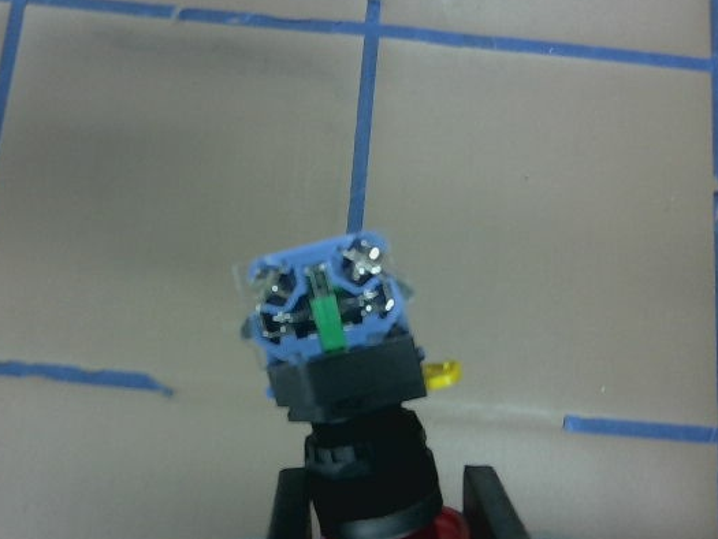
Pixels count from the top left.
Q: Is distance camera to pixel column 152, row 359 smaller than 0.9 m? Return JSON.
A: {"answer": true}
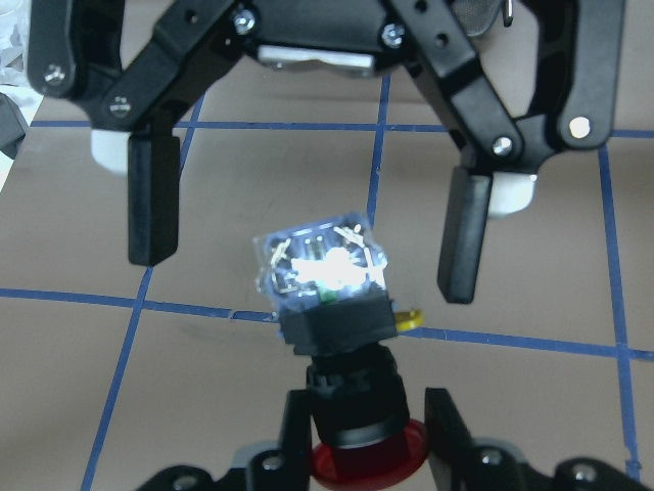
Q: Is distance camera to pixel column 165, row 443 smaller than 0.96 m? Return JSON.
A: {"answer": true}
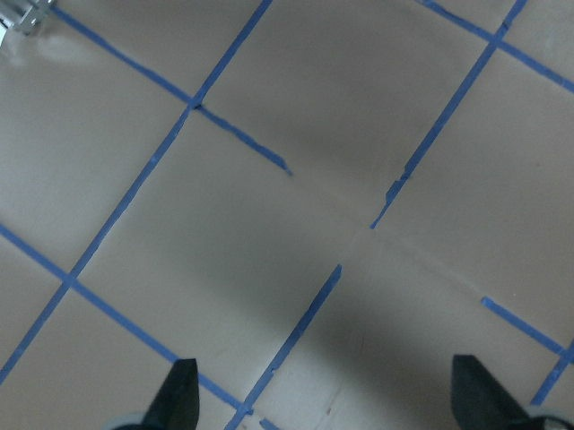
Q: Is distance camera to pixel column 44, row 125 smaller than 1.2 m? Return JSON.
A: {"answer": true}
